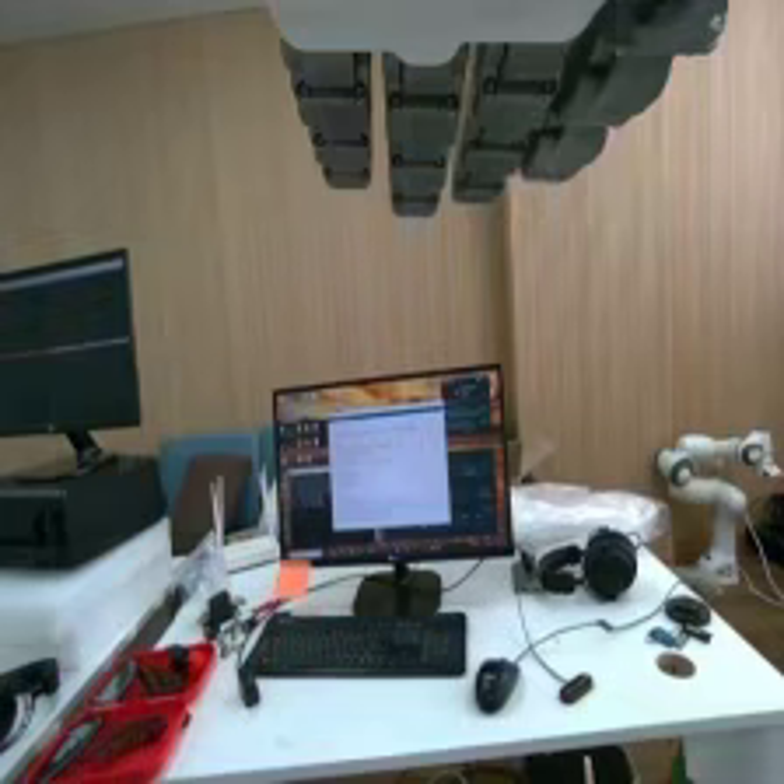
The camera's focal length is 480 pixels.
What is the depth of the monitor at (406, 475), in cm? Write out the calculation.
Real size ≈ 51.4 cm
Edge pixels: (281, 483), (504, 469)
Size in the image = √((504 − 281)² + (483 − 469)²) = 223 px
Depth = focal length × real size / size in the image = 480 × 51.4 / 223 = 110.6 cm
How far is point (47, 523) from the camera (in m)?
1.04
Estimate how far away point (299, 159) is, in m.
2.64
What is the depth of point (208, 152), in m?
2.65
